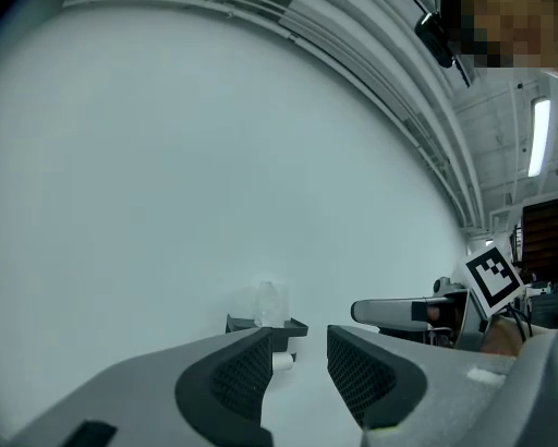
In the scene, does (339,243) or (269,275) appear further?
(339,243)

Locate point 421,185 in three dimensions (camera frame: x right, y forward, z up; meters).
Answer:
(1.363, 1.245, 0.408)

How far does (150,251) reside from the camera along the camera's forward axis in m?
0.331

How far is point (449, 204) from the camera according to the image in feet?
6.383

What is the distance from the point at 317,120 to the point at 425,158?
1485 millimetres

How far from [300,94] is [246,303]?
93.2cm

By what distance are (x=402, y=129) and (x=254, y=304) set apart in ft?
5.699

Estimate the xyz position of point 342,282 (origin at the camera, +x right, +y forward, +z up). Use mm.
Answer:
(225, 530, -212)

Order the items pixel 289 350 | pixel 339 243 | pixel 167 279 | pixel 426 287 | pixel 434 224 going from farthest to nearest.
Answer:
pixel 434 224 > pixel 426 287 > pixel 339 243 > pixel 289 350 > pixel 167 279

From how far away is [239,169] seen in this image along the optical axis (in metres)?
0.477

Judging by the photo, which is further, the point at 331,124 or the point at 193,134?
the point at 331,124

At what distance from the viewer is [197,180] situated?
419mm

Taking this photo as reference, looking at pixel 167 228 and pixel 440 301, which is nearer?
pixel 440 301

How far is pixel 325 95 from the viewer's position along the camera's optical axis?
2.736ft

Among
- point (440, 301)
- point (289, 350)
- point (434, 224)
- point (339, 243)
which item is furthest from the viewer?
point (434, 224)

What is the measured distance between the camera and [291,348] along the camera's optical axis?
15.50 inches

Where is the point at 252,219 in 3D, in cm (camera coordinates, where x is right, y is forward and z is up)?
(-7.3, 45.5, 1.1)

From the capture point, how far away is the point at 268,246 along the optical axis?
45.3cm

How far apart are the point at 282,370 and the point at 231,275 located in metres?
0.252

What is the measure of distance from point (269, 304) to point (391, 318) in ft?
0.835

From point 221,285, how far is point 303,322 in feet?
0.855

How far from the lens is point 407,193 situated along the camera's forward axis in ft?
3.283

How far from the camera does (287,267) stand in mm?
459
